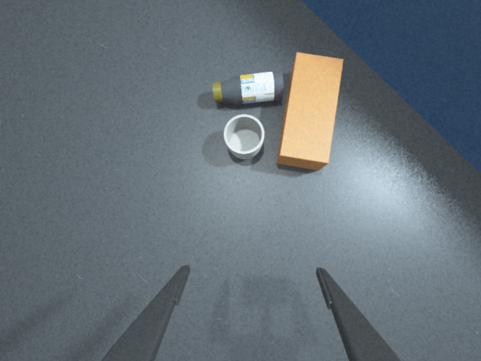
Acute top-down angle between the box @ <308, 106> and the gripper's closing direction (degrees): 81
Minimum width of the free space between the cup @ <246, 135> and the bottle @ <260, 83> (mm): 33
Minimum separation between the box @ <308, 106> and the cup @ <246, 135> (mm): 27
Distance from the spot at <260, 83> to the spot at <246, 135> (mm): 82
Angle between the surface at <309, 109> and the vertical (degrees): 90
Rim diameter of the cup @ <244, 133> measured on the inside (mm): 55
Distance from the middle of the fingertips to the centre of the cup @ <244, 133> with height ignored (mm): 164
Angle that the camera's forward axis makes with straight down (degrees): 10
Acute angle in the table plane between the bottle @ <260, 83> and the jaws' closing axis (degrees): 7
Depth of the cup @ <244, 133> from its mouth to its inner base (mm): 39
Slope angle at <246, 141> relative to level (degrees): 0
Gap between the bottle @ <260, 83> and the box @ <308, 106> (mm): 8
